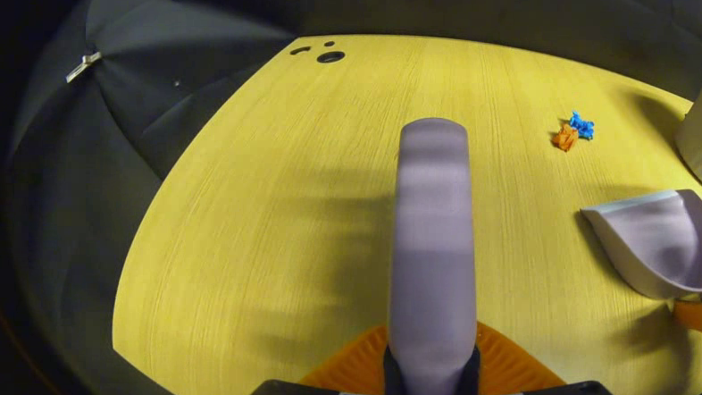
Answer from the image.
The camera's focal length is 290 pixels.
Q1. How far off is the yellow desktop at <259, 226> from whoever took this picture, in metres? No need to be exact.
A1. 0.30 metres

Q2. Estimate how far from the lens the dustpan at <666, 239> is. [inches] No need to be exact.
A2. 6 inches

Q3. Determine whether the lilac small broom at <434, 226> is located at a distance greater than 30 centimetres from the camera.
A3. No

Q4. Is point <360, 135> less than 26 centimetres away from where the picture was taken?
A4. No

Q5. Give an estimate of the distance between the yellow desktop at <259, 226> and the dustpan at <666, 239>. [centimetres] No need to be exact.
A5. 46 centimetres

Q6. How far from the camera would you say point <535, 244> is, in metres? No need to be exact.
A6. 0.23 metres

